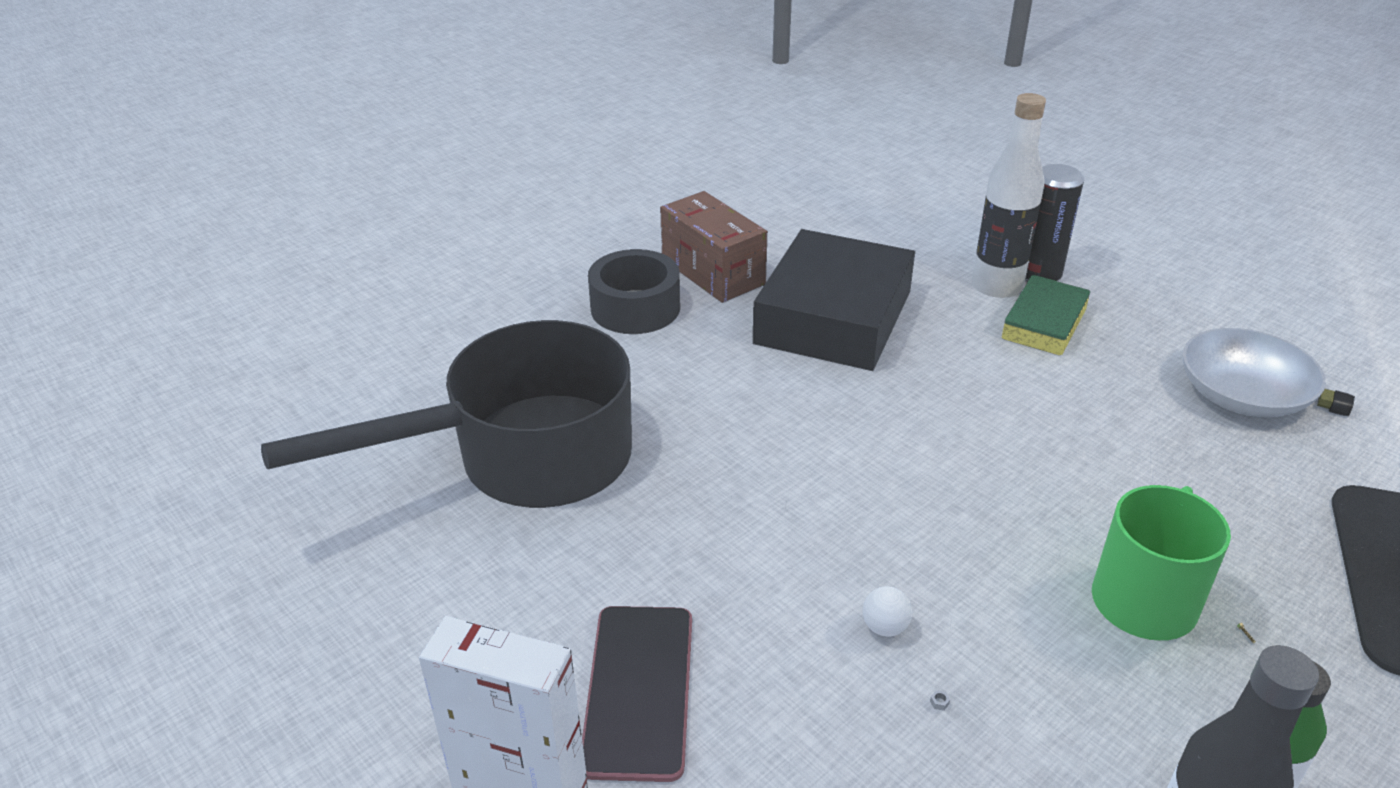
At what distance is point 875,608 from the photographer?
2.956 feet

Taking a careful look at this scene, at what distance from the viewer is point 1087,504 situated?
104.0 centimetres

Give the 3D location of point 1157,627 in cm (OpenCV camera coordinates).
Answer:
(36.8, 18.8, 90.6)

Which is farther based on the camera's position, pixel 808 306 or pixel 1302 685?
pixel 808 306

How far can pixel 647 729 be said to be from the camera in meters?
0.843

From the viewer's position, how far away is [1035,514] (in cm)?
103.0

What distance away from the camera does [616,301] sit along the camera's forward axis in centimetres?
123.4

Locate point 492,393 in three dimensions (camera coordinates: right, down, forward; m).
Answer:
(-0.208, -0.001, 1.131)

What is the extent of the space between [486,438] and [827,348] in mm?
395

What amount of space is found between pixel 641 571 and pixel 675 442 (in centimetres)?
17.3

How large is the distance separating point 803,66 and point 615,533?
109.2cm

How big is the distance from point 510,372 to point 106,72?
117.4 cm

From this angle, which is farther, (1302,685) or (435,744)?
(435,744)

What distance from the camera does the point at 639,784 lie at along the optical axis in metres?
0.817

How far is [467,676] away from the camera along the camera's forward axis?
69.9 cm

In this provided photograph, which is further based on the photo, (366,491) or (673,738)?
(366,491)

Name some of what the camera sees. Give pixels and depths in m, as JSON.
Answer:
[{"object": "ball", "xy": [887, 611], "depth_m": 0.897}, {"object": "bottle", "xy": [1011, 205], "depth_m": 1.236}]

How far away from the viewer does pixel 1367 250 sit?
1.386m
